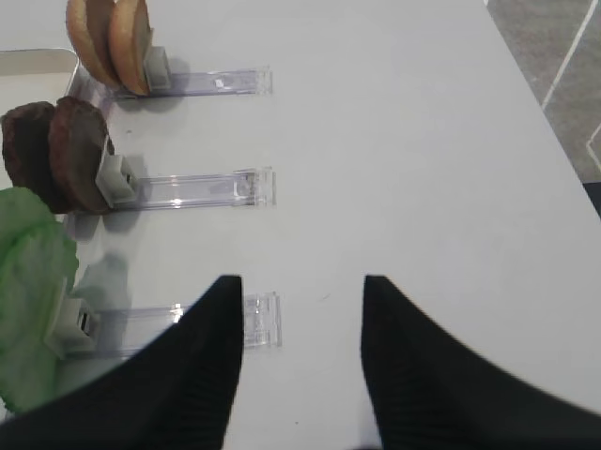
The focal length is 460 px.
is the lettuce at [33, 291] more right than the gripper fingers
No.
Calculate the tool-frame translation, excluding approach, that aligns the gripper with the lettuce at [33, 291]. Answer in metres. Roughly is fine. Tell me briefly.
It's 0.16m left and 0.07m down in the gripper's frame.
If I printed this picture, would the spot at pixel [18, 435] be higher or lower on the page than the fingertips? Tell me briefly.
In the picture, the spot at pixel [18, 435] appears lower than the fingertips.
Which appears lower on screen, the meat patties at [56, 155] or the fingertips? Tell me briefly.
In the photo, the fingertips appear lower than the meat patties at [56, 155].
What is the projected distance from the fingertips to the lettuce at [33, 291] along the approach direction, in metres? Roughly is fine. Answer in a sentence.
The forward distance from the fingertips along the approach axis to the lettuce at [33, 291] is 0.13m.
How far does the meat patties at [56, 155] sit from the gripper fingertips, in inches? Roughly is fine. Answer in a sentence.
The distance separating the meat patties at [56, 155] from the fingertips is 11in.
